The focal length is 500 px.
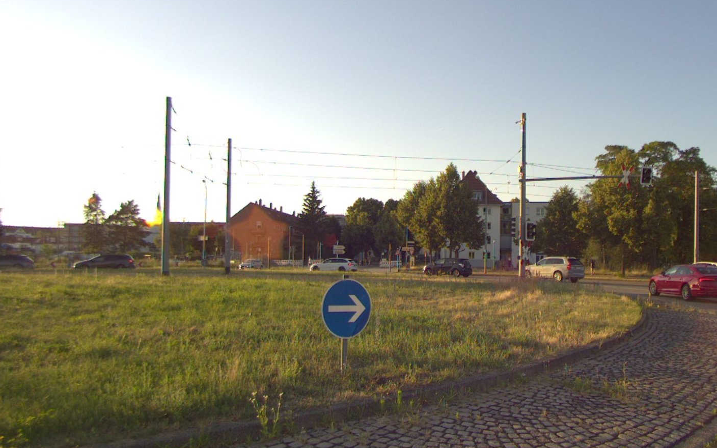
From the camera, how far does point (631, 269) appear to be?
50.7 meters

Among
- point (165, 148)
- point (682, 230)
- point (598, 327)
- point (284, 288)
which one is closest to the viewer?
point (598, 327)

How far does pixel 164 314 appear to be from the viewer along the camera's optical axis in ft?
27.8

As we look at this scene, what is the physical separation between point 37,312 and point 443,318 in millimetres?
6844

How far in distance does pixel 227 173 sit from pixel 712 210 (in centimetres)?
5256

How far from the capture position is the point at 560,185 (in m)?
59.5

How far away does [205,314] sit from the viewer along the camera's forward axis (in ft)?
28.4

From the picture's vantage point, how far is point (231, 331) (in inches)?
281

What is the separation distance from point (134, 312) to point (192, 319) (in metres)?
1.61

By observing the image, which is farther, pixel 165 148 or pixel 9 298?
pixel 165 148

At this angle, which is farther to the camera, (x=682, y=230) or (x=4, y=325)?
(x=682, y=230)

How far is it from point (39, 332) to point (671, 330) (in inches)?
399

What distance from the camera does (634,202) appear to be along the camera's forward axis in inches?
1690

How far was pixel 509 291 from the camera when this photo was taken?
51.1 feet

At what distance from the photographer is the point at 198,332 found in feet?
23.3

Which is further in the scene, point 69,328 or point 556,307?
point 556,307

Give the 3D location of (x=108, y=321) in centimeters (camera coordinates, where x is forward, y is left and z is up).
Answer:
(807, 384, -146)

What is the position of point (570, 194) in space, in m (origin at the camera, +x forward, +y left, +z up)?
(58.30, -25.37, 3.40)

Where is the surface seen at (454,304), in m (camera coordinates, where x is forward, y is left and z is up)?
(11.16, -2.19, -1.76)

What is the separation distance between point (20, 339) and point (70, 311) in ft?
9.51

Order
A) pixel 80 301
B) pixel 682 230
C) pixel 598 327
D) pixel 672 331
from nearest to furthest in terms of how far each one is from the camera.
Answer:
pixel 598 327, pixel 672 331, pixel 80 301, pixel 682 230

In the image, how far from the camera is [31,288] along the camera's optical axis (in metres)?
12.1

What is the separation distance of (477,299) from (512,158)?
17081 millimetres
